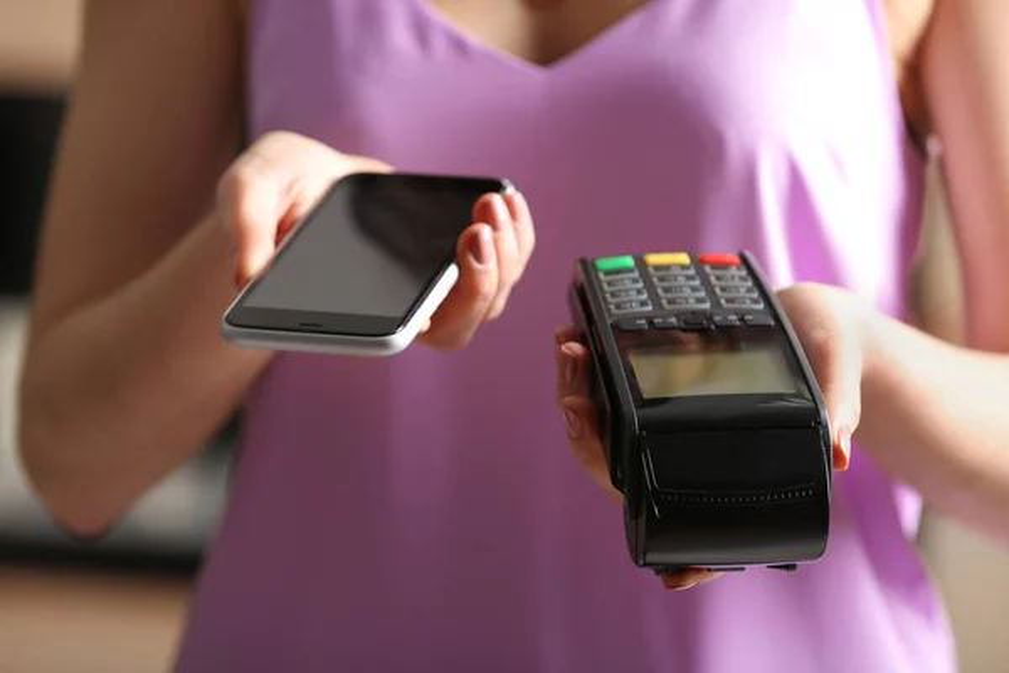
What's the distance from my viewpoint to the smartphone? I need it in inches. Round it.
about 29 inches

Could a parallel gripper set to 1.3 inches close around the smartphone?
no

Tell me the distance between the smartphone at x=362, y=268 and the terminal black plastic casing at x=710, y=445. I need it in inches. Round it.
about 7 inches

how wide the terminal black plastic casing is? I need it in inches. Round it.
about 3 inches

